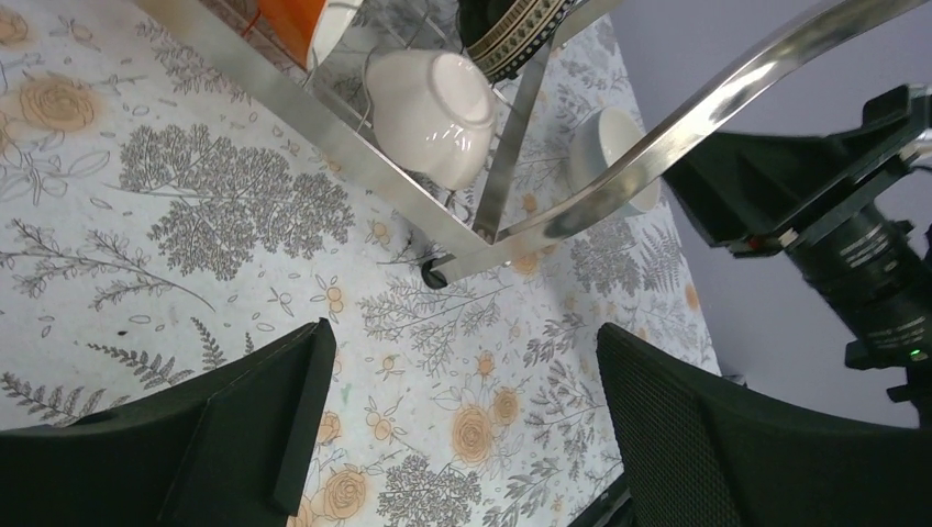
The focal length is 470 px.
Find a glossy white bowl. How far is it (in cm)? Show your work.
Position in the image: (429, 88)
Endpoints: (430, 51), (430, 178)
Size in pixels = 178 - 51 = 127 px
Actual size ~ 7.7 cm
Depth = focal length * actual size / size in pixels = 470 * 7.7 / 127 = 28.5 cm
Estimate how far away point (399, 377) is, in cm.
31.8
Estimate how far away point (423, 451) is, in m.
0.316
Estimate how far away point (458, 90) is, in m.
0.291
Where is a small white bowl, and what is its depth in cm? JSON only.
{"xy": [610, 132], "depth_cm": 50.6}
